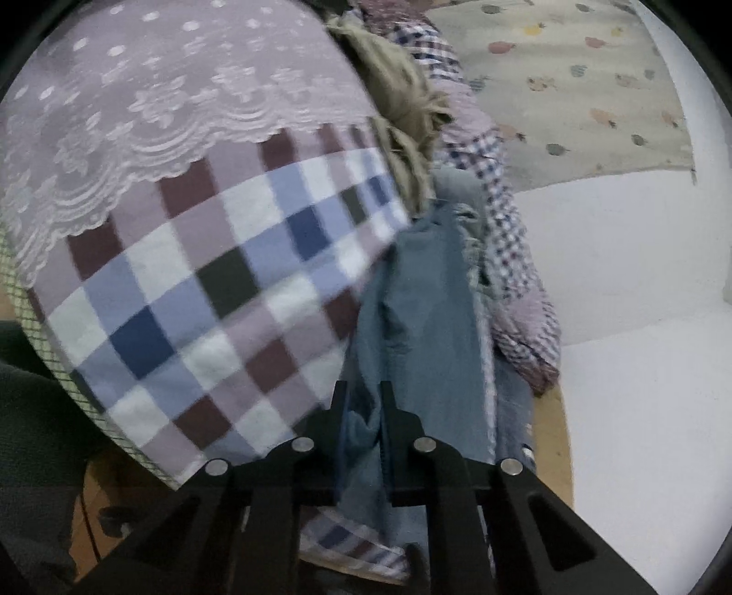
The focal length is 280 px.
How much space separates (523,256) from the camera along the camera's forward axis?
3.078 ft

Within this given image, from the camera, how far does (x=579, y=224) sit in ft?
3.635

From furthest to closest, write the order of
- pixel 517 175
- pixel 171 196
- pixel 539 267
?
pixel 539 267
pixel 517 175
pixel 171 196

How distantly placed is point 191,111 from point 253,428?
0.123 meters

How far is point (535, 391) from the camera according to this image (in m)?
1.256

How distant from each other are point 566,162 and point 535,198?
11.03 inches

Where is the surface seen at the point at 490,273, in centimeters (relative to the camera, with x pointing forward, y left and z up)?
(60.2, -30.3, 10.2)

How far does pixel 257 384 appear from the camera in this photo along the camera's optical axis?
104 mm

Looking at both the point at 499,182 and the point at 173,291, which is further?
the point at 499,182

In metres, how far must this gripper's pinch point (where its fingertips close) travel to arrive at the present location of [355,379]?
0.007

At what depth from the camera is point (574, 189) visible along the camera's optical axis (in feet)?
3.337

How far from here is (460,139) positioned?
0.694 m

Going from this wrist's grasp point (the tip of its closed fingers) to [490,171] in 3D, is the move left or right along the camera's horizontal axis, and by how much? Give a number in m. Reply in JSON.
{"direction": "right", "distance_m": 0.423}

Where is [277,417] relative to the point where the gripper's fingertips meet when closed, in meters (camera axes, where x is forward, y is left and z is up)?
(-0.019, 0.035, -0.008)

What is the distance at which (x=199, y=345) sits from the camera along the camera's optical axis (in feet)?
0.280

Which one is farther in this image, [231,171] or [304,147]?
[304,147]

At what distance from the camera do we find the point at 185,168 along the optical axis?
0.230ft

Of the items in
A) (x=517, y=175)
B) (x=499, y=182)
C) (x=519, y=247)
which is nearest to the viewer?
(x=499, y=182)

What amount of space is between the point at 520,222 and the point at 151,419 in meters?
1.128

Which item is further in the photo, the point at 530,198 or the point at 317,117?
the point at 530,198

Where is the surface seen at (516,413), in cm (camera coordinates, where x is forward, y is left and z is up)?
(104.2, -68.1, -42.0)

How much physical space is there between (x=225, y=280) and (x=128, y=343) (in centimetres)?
4.0

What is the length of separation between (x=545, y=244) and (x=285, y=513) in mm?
1630

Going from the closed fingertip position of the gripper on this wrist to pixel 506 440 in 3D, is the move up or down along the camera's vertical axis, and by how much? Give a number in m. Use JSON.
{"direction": "down", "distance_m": 0.446}

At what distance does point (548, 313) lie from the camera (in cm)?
116.7

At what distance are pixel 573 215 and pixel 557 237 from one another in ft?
0.531

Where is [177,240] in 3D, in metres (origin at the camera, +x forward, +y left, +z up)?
(0.074, 0.058, 0.024)
